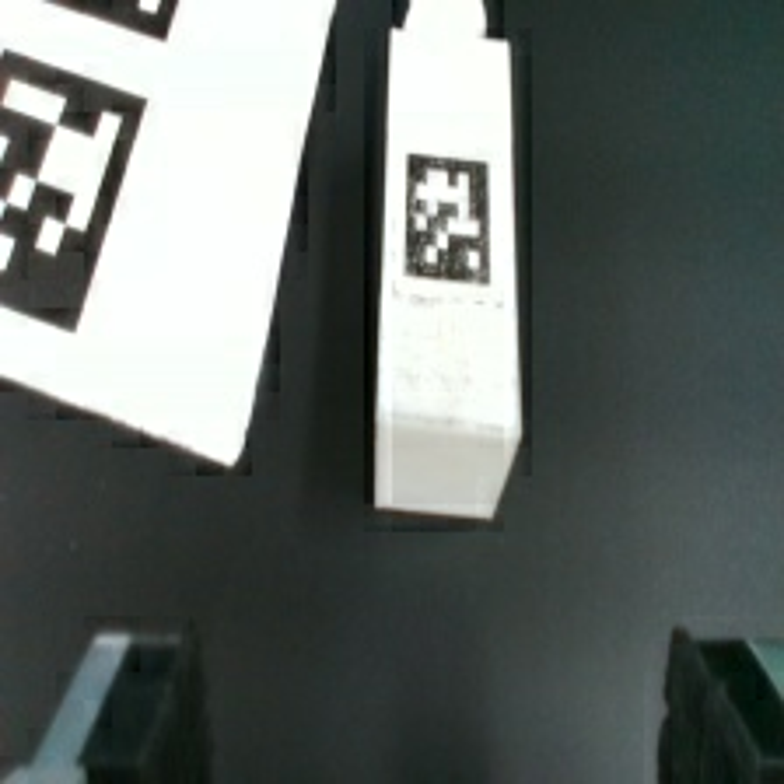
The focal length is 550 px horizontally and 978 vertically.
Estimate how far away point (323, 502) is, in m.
0.141
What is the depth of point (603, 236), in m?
0.167
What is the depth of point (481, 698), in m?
0.131
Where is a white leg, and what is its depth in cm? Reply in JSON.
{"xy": [456, 316], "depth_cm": 12.3}
